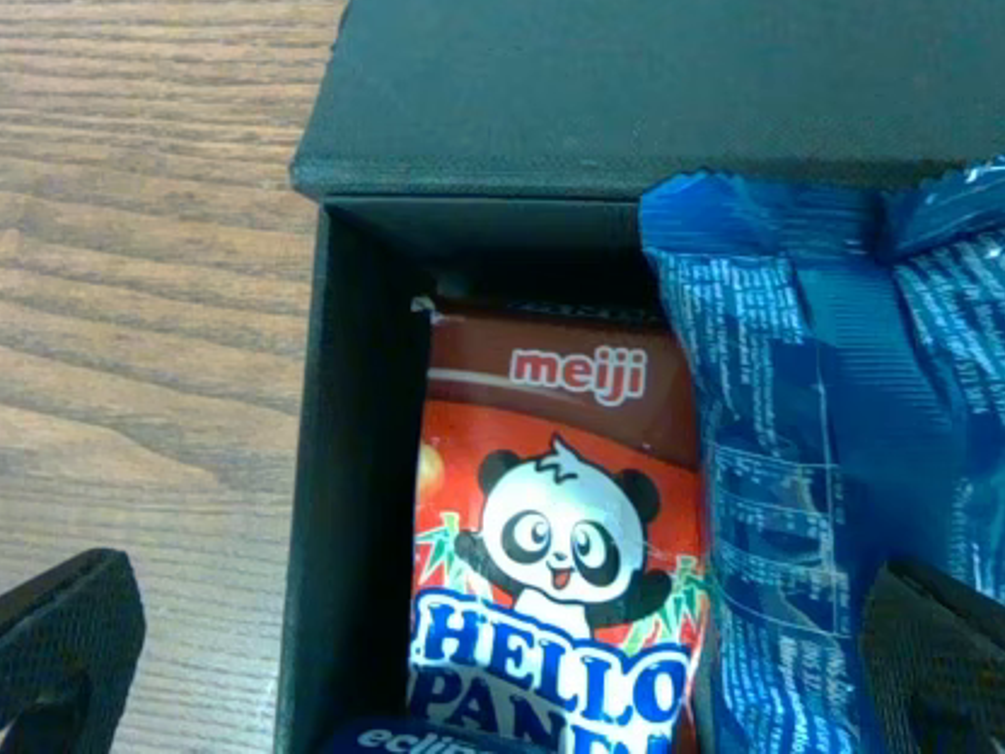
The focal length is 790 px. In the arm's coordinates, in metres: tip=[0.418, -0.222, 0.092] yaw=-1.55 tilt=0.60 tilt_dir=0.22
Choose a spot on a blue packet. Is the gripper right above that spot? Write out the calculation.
Blue packet: pixel (861, 298)
Going straight down, the gripper lands at: (520, 547)
Gap right in the image ≈ 0.048 m
Gap up in the image ≈ 0.038 m
Image right, in the arm's axes = (cos(yaw), sin(yaw)) = (cos(-1.55), sin(-1.55)) = (0.021, -1.000)
Image up, in the arm's axes = (-sin(yaw), cos(yaw)) = (1.000, 0.021)
Move = gap right * image right + gap up * image up = 0.048 * (0.021, -1.000) + 0.038 * (1.000, 0.021) = (0.039, -0.047) m
New position = tip + move = (0.418, -0.222) + (0.039, -0.047) = (0.457, -0.269) m
Distance to move = sqrt(0.039^2 + (-0.047)^2) = 0.061 m
Lined up (within 0.02 m)? 0.061 >= 0.02, so no
